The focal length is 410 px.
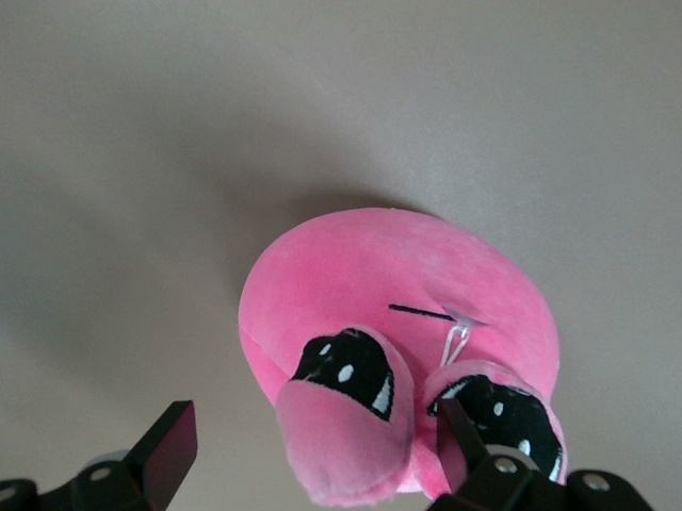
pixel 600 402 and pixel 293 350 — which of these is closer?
pixel 293 350

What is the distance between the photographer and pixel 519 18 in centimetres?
26.1

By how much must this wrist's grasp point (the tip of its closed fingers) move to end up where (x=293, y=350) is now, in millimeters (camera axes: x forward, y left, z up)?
(67, 17, 7)

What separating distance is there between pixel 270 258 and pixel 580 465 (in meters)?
0.30

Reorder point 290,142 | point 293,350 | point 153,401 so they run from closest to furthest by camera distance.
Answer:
1. point 293,350
2. point 290,142
3. point 153,401

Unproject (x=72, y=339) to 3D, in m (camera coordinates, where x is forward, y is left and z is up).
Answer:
(0.327, 0.217, -0.066)

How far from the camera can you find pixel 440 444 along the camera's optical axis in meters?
0.14

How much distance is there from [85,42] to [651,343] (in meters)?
0.46

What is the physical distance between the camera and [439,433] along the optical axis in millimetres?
145

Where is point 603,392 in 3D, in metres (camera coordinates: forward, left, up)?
(0.315, -0.201, -0.104)

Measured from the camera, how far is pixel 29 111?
28.9 centimetres

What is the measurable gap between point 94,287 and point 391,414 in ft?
0.88

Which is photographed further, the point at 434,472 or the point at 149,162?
the point at 149,162

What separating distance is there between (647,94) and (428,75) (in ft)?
0.47

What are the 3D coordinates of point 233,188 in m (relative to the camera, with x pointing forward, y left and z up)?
(0.294, 0.078, 0.049)

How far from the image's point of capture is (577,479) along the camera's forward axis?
0.10 m

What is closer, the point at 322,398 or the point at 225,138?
the point at 322,398

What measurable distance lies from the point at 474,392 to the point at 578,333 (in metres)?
0.19

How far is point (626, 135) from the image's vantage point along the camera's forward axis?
0.27 meters

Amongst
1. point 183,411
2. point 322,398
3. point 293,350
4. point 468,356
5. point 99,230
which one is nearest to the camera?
point 183,411

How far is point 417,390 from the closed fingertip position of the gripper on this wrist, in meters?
0.05

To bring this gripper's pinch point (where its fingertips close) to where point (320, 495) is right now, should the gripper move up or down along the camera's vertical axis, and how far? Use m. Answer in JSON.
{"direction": "down", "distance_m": 0.025}

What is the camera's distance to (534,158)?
0.28 metres

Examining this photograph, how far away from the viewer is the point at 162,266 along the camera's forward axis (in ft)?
1.02

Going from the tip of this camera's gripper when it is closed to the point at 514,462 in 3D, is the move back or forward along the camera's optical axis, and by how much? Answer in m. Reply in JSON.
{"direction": "back", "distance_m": 0.060}

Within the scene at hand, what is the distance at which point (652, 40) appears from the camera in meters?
0.26

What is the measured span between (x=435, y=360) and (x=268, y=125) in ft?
0.62
